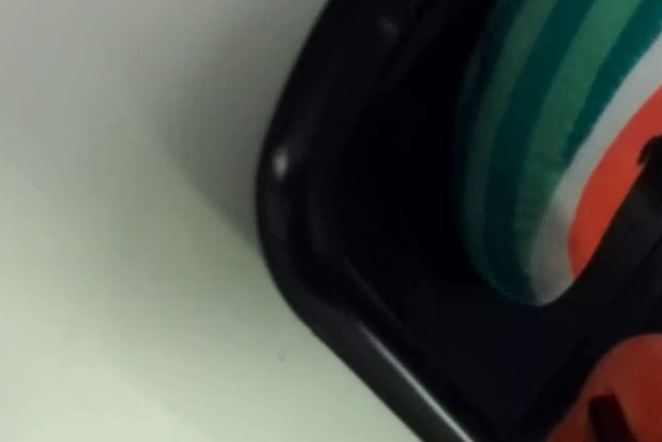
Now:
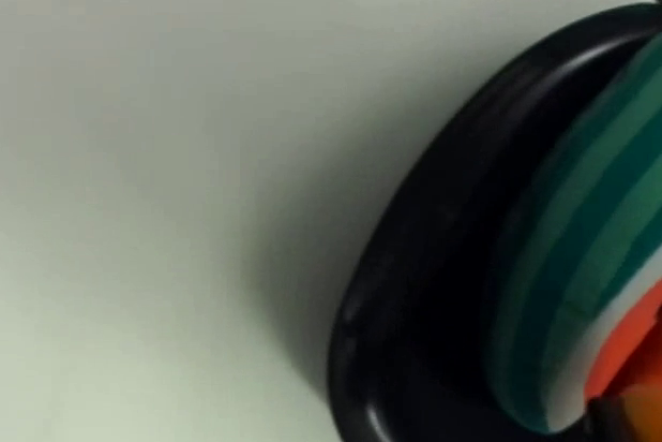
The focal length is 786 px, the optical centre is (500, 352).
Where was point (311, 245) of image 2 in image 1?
[245, 88]
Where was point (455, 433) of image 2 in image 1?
[420, 307]
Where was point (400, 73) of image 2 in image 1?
out of view
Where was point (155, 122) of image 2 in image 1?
out of view
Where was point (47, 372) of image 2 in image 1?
out of view
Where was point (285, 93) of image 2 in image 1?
out of view
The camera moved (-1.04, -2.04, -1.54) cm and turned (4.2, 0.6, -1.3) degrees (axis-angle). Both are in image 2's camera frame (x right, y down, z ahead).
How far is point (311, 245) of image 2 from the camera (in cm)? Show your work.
Match in image 1: (245, 88)
Lens distortion: small
Corrected for the turn = (245, 88) rotated by (-4.2, -0.6, 1.3) degrees = (247, 144)
Disparity in y = 144 - 245 = -101 px
Pixels from centre = 144 - 352 = -208 px
Depth = (focal length × move down - pixels from centre × move ahead) / disparity = (786 × (-2.04) - (-208) × (-1.54)) / (-101) = (-1603.44 - 320.32) / (-101) = -1923.76 / (-101) = 19.0 cm
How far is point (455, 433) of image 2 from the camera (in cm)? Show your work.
Match in image 1: (420, 307)
Lens distortion: small
Corrected for the turn = (420, 307) rotated by (-4.2, -0.6, 1.3) degrees = (412, 363)
Disparity in y = 363 - 433 = -70 px
Pixels from centre = 363 - 352 = 11 px
Depth = (focal length × move down - pixels from centre × move ahead) / disparity = (786 × (-2.04) - 11 × (-1.54)) / (-70) = (-1603.44 - (-16.94)) / (-70) = -1586.5 / (-70) = 22.7 cm
